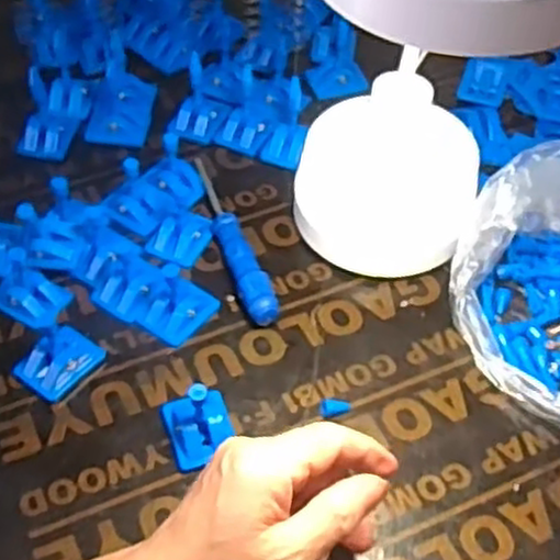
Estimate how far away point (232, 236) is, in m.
0.513
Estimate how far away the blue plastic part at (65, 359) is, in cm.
46.7
